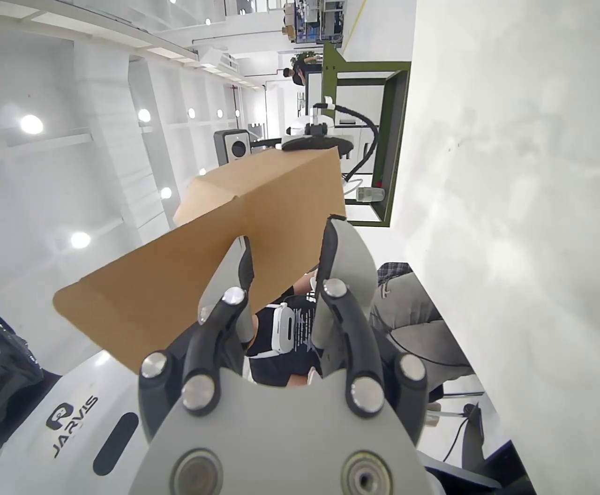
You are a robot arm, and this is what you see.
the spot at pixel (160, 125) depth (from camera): 4.28 metres.
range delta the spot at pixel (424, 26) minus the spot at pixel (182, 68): -4.24 metres.
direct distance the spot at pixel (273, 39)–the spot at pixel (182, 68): 2.03 metres.
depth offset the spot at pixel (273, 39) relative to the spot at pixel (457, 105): 4.25 metres.
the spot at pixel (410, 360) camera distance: 0.07 metres.
